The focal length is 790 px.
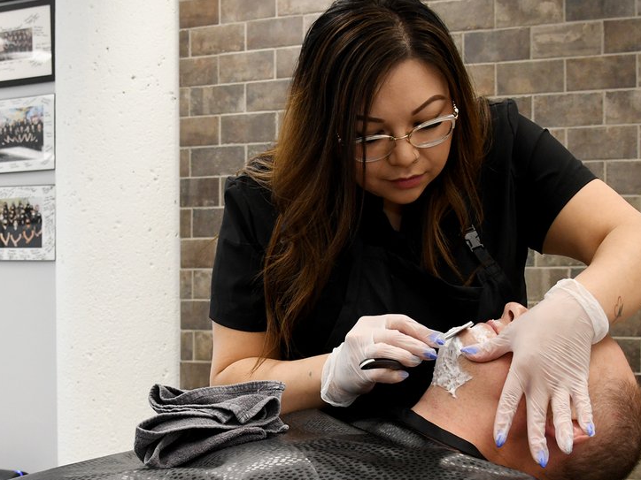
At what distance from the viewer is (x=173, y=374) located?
2.73m

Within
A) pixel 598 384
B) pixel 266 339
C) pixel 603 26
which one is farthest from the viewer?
pixel 603 26

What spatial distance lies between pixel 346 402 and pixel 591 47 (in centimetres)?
169

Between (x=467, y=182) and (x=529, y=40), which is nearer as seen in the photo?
(x=467, y=182)

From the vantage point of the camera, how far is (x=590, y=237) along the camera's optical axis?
152cm

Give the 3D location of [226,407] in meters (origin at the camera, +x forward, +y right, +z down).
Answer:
(1.08, -0.13, 0.23)

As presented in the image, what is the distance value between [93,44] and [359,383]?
186 centimetres

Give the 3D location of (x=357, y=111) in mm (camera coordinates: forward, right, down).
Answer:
(1334, 61, -215)

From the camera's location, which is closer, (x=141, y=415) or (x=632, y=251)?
(x=632, y=251)

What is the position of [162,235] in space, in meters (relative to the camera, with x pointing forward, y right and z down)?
(2.70, -0.55, -0.02)

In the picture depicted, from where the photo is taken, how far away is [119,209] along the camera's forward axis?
2663 millimetres

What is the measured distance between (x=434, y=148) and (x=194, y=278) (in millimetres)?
1564

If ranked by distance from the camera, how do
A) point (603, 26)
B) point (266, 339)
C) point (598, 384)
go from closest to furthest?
1. point (598, 384)
2. point (266, 339)
3. point (603, 26)

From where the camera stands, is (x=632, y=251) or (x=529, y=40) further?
(x=529, y=40)

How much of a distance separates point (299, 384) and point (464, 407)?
0.29 meters

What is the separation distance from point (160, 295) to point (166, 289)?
3cm

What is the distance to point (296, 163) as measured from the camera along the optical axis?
1445mm

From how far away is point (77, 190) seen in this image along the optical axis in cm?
267

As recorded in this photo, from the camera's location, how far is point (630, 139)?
252 cm

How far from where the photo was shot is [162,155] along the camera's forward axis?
271 centimetres

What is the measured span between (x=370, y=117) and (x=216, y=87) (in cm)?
155

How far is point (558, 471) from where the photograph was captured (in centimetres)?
118

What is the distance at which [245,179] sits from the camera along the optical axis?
1.56m
